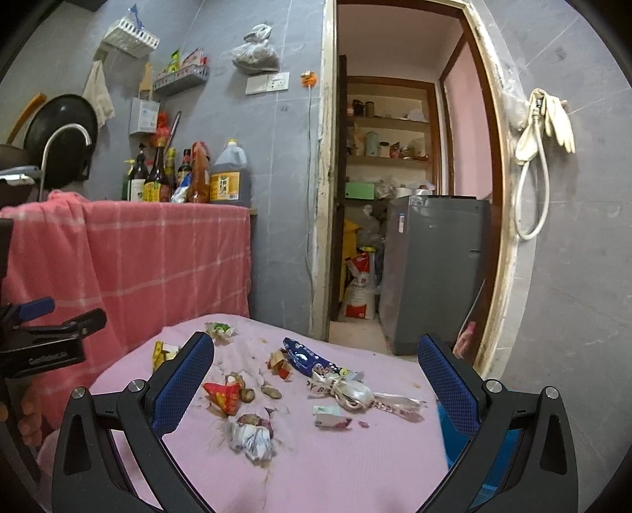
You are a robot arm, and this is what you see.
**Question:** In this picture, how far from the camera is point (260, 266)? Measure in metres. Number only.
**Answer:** 0.835

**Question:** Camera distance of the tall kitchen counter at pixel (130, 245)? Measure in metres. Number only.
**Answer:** 0.306

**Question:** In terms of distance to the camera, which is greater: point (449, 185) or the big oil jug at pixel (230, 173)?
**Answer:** point (449, 185)

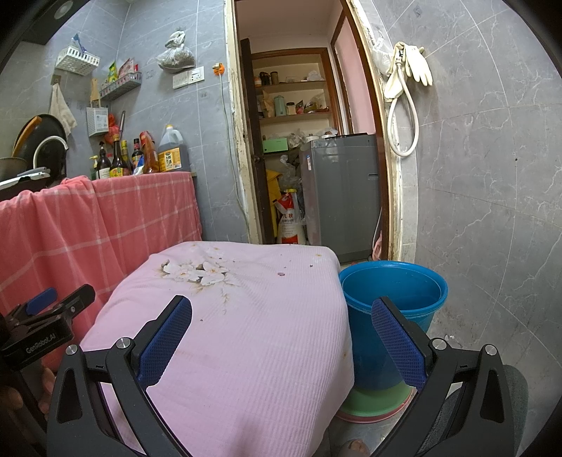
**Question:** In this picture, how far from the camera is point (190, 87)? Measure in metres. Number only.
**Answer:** 0.793

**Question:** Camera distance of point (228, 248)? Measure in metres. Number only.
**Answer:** 0.570

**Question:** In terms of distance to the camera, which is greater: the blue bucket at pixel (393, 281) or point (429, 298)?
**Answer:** blue bucket at pixel (393, 281)

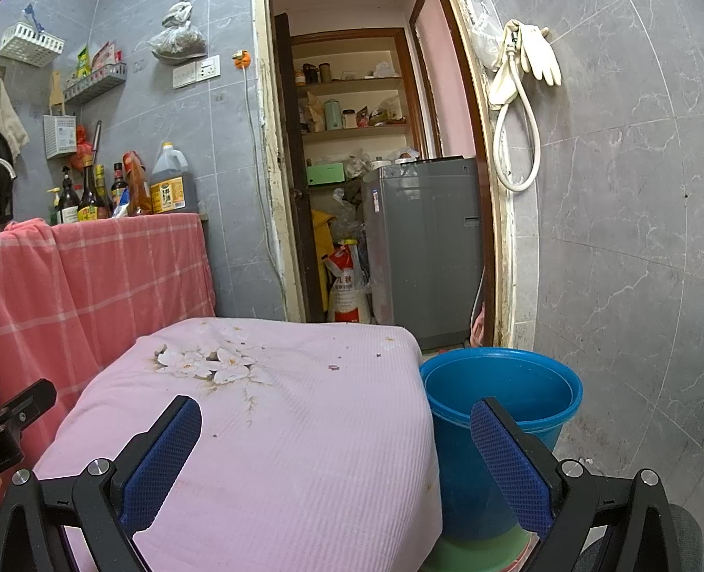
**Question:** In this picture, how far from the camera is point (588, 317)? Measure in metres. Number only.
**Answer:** 0.711

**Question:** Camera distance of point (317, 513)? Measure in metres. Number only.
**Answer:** 0.184

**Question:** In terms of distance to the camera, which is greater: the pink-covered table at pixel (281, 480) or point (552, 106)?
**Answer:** point (552, 106)

